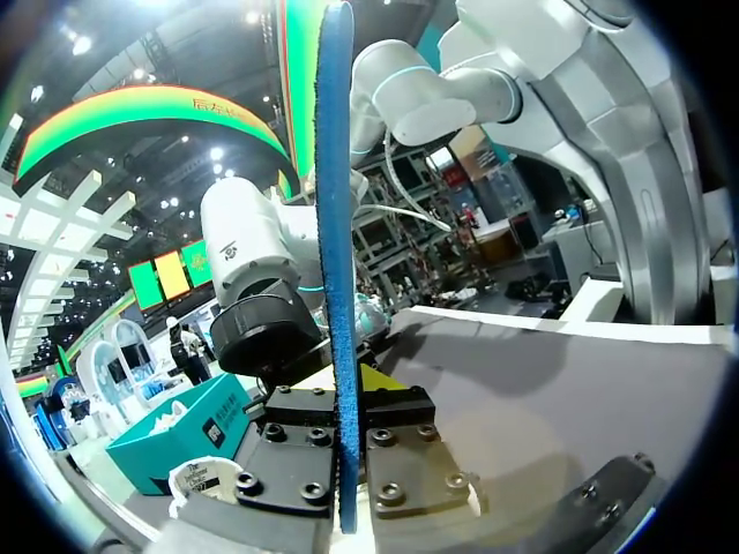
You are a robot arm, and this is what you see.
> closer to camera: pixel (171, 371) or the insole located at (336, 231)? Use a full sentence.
Comparing how far pixel (171, 371) and the insole located at (336, 231) are from the camera, the nearer is the insole located at (336, 231).
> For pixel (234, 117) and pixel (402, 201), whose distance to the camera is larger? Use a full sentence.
Measured from the camera, the farther of pixel (234, 117) and pixel (402, 201) is pixel (234, 117).
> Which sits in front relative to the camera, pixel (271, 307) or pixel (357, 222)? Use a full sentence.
Looking at pixel (271, 307) and pixel (357, 222), what sits nearer the lens is pixel (271, 307).
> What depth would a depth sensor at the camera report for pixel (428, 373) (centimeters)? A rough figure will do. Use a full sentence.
Pixel (428, 373) lies at roughly 41 cm from the camera.
